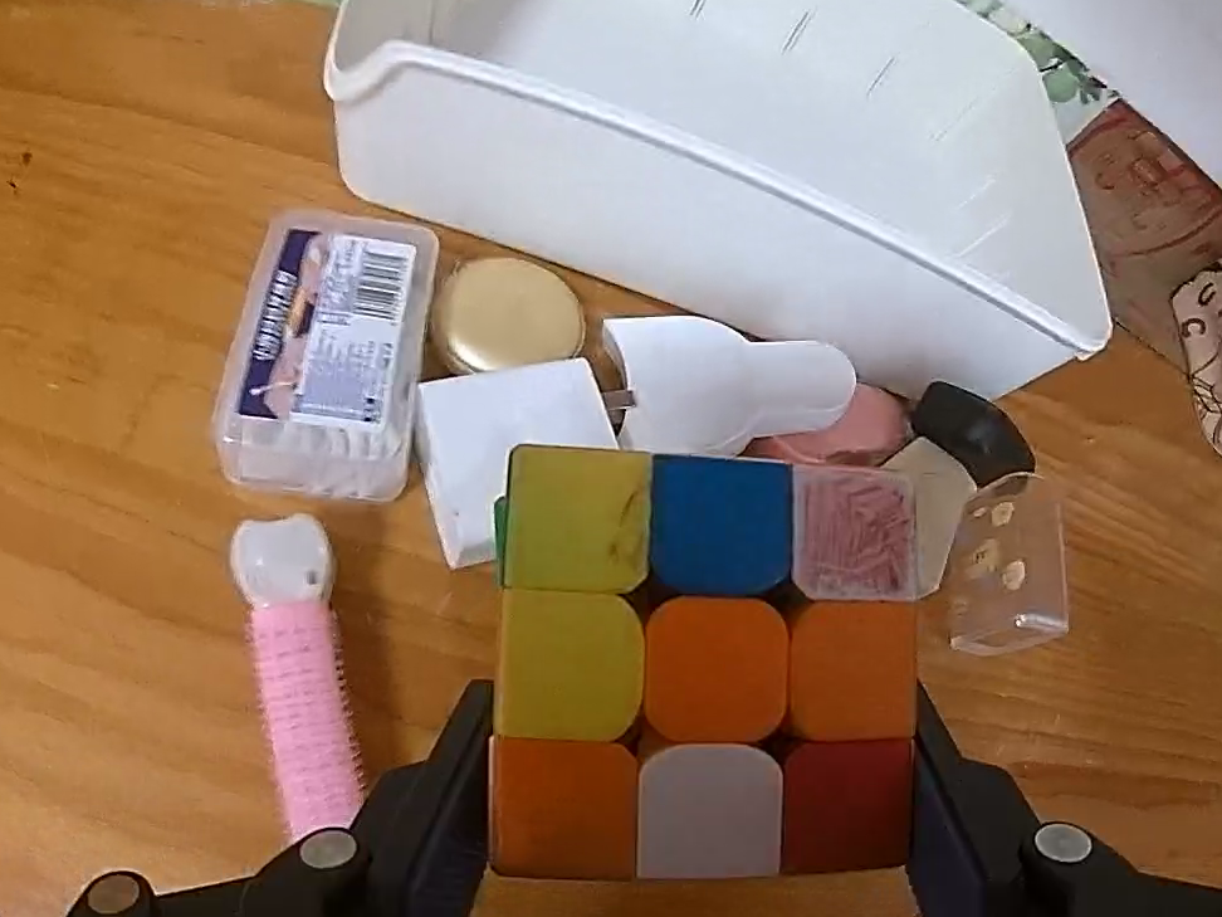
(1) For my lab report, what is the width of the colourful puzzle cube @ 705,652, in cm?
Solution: Around 5 cm across.
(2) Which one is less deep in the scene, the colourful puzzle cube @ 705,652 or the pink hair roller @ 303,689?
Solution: It looks like the colourful puzzle cube is nearer.
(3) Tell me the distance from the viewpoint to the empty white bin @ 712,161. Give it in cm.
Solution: About 22 cm.
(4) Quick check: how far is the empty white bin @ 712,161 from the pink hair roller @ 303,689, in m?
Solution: Estimated: 0.19 m.
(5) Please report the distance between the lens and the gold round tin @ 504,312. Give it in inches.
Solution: Depth: 10 in.
